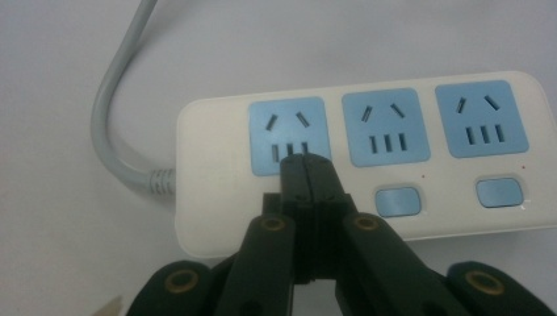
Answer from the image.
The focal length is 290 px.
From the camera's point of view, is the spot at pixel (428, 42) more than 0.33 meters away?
No.
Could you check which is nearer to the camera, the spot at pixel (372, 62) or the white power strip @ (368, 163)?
The white power strip @ (368, 163).
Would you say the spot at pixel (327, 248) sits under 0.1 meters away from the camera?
Yes.
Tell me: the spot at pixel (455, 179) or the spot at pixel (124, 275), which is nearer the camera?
The spot at pixel (455, 179).
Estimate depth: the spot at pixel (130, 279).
About 0.140 meters.
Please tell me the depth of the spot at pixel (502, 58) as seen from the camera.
About 0.165 meters.
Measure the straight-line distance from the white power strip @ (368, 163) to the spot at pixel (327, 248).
About 0.053 meters.
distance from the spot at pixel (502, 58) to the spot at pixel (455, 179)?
About 0.100 meters.
